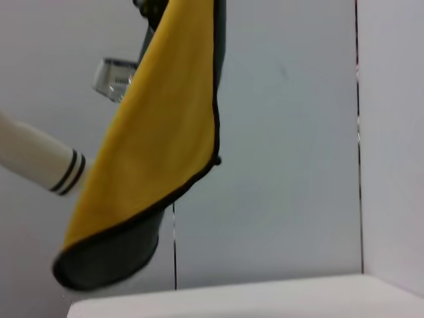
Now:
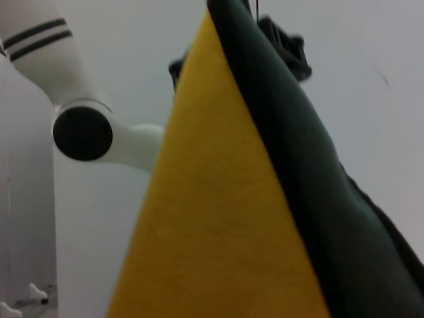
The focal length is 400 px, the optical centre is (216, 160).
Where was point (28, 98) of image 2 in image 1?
out of view
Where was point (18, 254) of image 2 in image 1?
out of view
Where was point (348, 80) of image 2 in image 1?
[251, 76]
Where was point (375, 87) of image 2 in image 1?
[274, 84]
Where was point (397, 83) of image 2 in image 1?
[293, 80]
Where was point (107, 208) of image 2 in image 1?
[8, 200]
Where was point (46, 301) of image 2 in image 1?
out of view
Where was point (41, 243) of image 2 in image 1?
out of view
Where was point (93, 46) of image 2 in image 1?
out of view
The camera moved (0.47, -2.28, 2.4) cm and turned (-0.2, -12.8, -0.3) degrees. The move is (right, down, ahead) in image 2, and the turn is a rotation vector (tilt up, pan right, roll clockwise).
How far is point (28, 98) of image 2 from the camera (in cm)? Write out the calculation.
In image 1: out of view, so can't triangulate
Estimated depth ≈ 243.0 cm
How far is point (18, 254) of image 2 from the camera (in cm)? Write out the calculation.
In image 1: out of view, so can't triangulate
Estimated depth ≈ 240.6 cm
